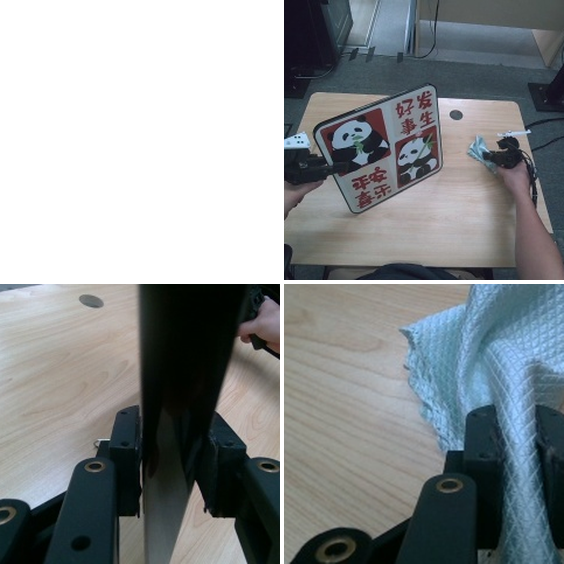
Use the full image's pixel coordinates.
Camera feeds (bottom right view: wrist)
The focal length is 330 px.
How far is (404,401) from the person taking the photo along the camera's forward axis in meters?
0.142

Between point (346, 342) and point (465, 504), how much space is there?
0.122 m

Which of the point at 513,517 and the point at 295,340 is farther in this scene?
the point at 295,340

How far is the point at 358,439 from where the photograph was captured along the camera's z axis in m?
0.144

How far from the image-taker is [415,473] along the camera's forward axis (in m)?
0.129

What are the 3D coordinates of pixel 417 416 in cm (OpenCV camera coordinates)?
(-0.2, -0.3, 13.6)

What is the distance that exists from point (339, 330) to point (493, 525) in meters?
0.129

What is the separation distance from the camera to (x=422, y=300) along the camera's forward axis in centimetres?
15.8

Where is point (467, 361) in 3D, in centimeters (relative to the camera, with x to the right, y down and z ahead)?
(1.4, -1.9, 10.1)

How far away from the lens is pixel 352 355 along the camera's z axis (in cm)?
16.0

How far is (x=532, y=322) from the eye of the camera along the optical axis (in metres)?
0.097

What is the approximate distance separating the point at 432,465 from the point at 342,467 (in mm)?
39

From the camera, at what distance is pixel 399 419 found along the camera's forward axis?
140 millimetres

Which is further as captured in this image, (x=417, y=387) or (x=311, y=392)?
(x=311, y=392)

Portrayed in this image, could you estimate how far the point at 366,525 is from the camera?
0.130m

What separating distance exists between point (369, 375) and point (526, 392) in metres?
0.084
